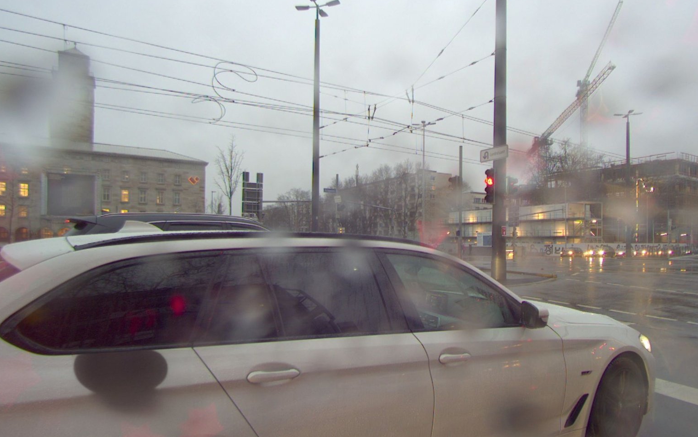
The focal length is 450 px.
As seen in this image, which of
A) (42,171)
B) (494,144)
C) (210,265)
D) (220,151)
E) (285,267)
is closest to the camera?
(210,265)

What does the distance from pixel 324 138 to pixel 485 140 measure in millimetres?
10384

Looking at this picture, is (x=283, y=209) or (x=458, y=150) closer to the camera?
(x=283, y=209)

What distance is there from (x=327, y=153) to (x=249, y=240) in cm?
2146

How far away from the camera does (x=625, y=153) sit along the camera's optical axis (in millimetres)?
46164

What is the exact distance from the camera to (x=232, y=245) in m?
2.07

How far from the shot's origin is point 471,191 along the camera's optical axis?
15148 mm

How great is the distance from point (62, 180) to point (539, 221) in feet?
231

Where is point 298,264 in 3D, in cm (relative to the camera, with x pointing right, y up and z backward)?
(-25, -22, -224)

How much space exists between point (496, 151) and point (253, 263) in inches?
537

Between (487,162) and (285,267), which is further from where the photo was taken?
(487,162)

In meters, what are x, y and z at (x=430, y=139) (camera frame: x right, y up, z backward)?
(2.78, 2.57, -15.18)

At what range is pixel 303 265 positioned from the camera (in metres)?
2.23

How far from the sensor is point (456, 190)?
1633cm

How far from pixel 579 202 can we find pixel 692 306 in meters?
74.3

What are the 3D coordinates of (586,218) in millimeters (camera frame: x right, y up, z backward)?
(39171, -53, -72732)

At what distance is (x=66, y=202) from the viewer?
47542 millimetres

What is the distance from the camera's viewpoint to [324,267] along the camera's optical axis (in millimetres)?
2322

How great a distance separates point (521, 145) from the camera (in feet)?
46.8

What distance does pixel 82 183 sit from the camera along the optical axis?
48256 millimetres

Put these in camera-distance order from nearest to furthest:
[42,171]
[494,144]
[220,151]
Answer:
1. [494,144]
2. [220,151]
3. [42,171]

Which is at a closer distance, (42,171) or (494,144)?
(494,144)

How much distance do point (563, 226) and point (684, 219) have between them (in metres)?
21.0
